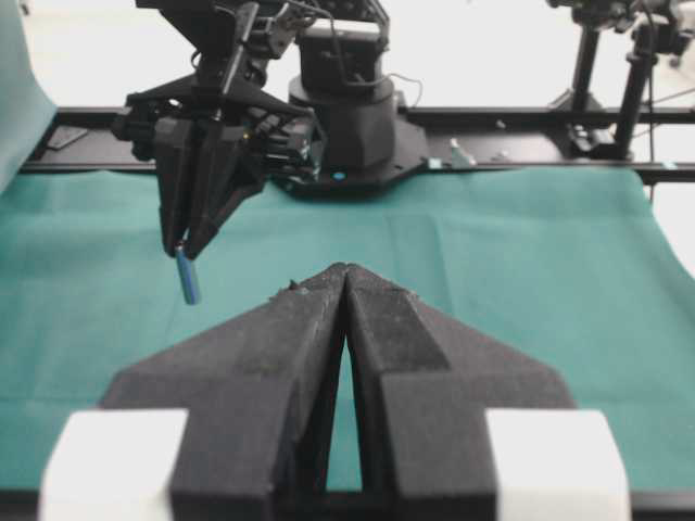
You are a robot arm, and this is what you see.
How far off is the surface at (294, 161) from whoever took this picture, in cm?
43.5cm
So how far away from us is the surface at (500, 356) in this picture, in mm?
69mm
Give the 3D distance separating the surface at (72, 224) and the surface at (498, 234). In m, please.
0.385m
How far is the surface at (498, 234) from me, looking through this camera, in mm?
623mm
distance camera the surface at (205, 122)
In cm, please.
38.0cm
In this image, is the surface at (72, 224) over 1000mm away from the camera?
No
